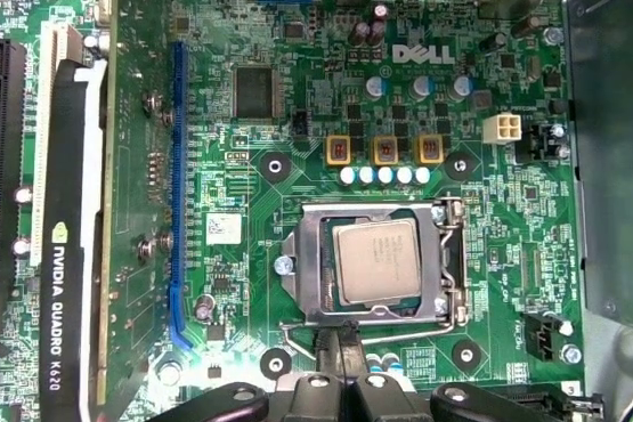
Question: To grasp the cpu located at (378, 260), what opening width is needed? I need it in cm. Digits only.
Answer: 3.1

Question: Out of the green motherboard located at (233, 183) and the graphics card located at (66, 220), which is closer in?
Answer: graphics card

